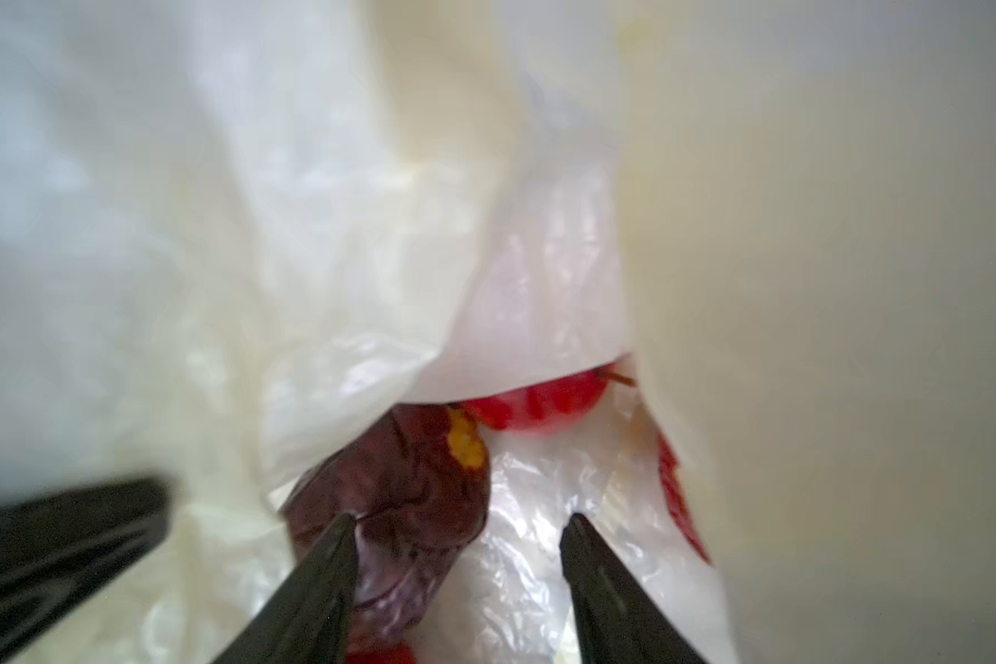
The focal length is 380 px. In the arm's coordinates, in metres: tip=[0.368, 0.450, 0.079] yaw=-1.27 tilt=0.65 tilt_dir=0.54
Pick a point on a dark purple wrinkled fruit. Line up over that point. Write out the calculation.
Dark purple wrinkled fruit: at (408, 478)
Spot straight below the gripper: (474, 526)
Gap right in the image: about -0.018 m
Gap up in the image: about 0.014 m
Image right, in the arm's axes = (cos(yaw), sin(yaw)) = (cos(-1.27), sin(-1.27)) = (0.296, -0.955)
Image up, in the arm's axes = (-sin(yaw), cos(yaw)) = (0.955, 0.296)
Move = gap right * image right + gap up * image up = -0.018 * (0.296, -0.955) + 0.014 * (0.955, 0.296) = (0.008, 0.021) m
Target = tip + move = (0.368, 0.450) + (0.008, 0.021) = (0.376, 0.471) m
Distance to move = sqrt(0.008^2 + 0.021^2) = 0.022 m
Lined up before the move (within 0.02 m)? 0.022 >= 0.02, so no
